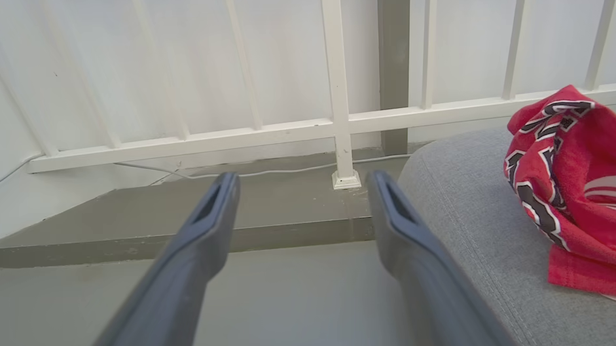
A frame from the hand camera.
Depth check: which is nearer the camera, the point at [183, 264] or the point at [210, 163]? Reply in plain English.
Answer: That's the point at [183, 264].
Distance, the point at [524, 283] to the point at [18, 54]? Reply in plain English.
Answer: They're about 42.8 in apart.
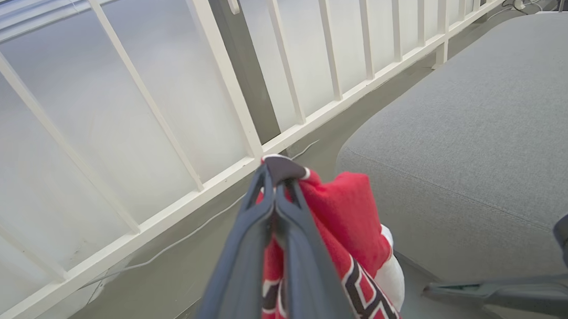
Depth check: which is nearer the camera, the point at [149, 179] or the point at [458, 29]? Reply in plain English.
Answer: That's the point at [149, 179].
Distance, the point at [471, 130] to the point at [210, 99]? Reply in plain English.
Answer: They're about 30.1 in apart.
